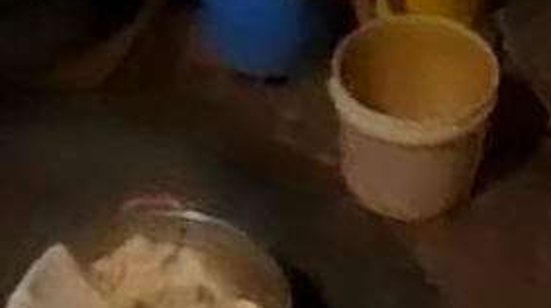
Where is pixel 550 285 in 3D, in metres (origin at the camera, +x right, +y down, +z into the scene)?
(0.395, 0.189, 1.993)

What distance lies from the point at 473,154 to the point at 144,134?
2.114 ft

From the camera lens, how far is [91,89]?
8.024 feet

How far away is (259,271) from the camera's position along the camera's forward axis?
72.06 inches

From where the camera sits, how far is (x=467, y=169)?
6.719ft

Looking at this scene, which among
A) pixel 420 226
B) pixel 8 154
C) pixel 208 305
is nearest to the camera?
pixel 208 305

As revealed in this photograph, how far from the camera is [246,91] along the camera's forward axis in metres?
2.47

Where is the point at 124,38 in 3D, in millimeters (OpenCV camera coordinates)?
(-268, -206, 2481)

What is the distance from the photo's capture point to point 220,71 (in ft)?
8.08

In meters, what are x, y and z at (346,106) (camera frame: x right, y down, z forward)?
(0.106, -0.071, 2.085)

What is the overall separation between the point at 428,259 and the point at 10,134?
78.4 cm

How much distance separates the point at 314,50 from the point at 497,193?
490 millimetres

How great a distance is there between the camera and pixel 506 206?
210.7 centimetres

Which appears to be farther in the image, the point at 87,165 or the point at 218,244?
the point at 87,165

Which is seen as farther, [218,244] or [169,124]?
[169,124]

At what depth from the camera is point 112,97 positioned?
96.27 inches

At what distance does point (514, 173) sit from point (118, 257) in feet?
2.71

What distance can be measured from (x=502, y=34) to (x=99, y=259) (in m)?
0.95

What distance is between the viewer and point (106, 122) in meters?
2.42

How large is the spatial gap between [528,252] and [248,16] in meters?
0.70

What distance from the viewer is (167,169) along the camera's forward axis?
2.39m

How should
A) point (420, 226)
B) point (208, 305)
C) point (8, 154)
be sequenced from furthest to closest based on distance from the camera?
point (8, 154) → point (420, 226) → point (208, 305)

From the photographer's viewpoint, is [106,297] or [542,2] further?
[542,2]
